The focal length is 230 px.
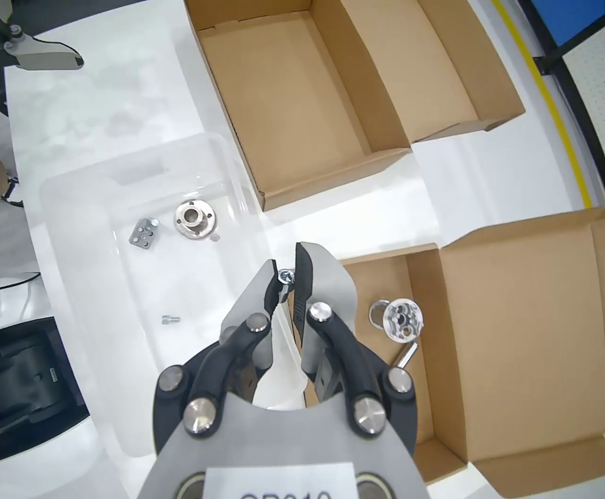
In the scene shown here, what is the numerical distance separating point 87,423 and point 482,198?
62.85 inches

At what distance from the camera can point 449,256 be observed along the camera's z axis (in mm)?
284

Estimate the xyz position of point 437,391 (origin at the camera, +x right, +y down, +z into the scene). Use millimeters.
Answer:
(215, 216, 325)

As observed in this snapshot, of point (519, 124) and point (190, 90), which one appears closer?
point (190, 90)

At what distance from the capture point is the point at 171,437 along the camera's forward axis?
2.08 inches

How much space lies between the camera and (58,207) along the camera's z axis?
291 millimetres

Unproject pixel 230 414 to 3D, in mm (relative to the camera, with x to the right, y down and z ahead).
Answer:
(-16, 43, 58)

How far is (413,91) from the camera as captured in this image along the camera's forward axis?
1.140 feet

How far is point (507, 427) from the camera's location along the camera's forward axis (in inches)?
10.77

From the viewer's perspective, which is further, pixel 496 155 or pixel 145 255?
pixel 496 155

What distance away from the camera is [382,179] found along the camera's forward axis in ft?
1.182

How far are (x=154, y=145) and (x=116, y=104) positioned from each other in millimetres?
88

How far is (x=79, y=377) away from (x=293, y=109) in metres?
0.483

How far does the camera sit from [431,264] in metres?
0.304

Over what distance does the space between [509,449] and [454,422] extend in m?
0.082

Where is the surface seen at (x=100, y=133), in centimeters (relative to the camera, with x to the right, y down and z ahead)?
(-27.8, -16.5, 31.1)

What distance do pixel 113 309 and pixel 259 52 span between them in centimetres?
44.2

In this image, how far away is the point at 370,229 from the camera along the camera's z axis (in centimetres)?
35.2

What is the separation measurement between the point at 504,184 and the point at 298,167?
1.231m

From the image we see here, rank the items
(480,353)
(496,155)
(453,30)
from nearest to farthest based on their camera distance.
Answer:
(480,353) < (453,30) < (496,155)

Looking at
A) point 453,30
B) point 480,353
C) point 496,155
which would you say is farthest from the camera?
point 496,155

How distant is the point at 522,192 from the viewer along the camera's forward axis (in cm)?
103.4
